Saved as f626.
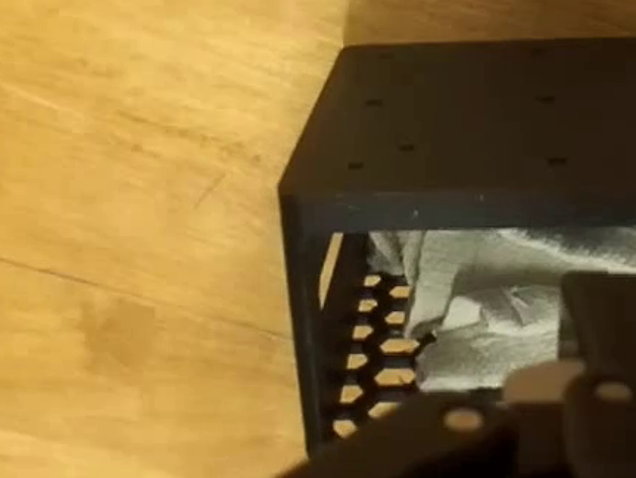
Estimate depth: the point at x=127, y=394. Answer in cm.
Roughly 45.3 cm.

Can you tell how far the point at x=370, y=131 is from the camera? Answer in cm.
Roughly 28.2 cm.

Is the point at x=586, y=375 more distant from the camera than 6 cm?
Yes.

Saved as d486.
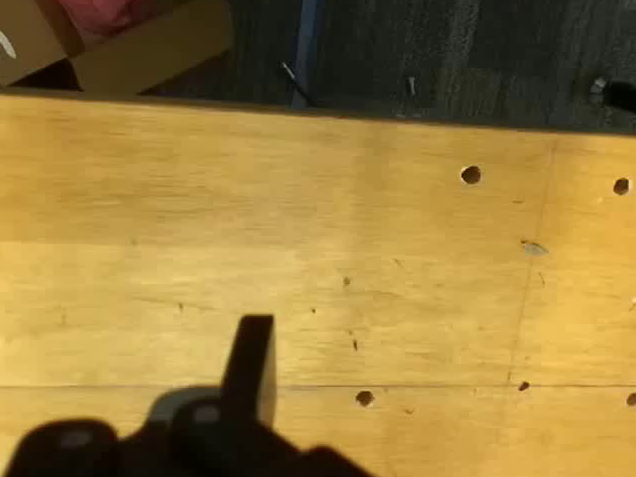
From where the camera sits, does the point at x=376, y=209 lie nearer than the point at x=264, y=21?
Yes.

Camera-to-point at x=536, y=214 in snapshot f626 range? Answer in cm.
Roughly 23.6 cm.

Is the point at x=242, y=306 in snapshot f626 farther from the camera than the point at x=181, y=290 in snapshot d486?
Yes.

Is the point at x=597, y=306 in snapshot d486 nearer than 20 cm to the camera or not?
No.

